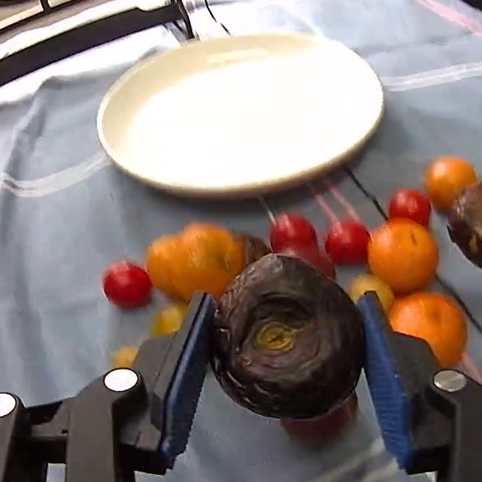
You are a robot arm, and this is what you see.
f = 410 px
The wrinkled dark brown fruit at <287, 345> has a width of 39 millimeters.
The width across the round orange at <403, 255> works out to 45 millimeters.
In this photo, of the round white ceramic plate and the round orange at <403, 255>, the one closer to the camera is the round orange.
